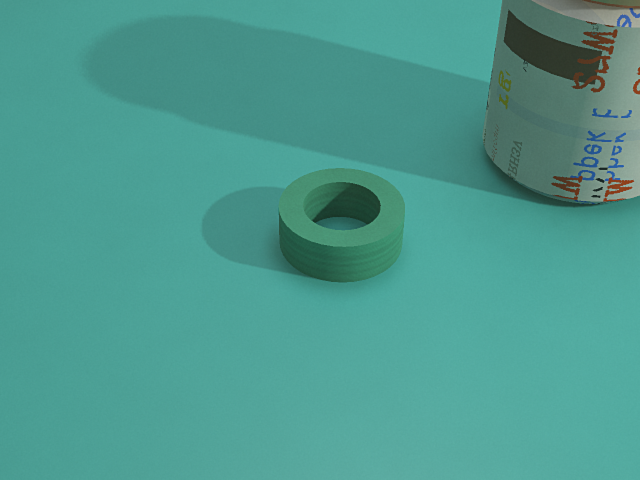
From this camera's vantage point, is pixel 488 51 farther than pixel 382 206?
Yes

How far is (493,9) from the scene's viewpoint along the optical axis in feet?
1.832

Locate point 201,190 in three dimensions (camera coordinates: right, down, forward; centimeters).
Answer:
(-5.4, -2.2, 42.0)

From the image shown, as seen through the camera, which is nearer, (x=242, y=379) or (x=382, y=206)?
(x=242, y=379)

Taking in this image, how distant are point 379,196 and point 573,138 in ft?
0.278

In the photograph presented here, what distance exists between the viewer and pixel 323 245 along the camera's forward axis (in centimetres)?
36.3

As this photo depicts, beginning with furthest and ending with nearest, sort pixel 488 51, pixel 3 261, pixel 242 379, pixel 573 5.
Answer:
pixel 488 51 → pixel 3 261 → pixel 573 5 → pixel 242 379

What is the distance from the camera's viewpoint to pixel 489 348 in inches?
13.69

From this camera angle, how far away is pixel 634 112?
37.7 centimetres

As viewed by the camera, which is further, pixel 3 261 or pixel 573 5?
pixel 3 261

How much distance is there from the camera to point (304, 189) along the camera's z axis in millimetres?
390

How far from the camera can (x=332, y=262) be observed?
0.368 metres

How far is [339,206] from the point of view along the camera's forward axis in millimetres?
403

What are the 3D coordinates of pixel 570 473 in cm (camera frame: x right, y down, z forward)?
(8.2, 7.7, 30.6)

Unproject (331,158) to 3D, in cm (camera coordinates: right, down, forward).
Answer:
(0.5, -3.9, 44.0)

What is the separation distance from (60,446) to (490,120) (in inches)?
9.26

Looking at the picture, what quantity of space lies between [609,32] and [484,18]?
0.660ft

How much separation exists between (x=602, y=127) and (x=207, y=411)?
0.646 ft

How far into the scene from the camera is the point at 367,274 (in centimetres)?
37.5

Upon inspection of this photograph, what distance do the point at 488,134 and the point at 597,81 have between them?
70 millimetres

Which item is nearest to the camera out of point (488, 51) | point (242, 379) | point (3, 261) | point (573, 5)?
point (242, 379)

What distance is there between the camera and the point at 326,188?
15.54 inches

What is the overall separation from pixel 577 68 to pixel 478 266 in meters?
0.088
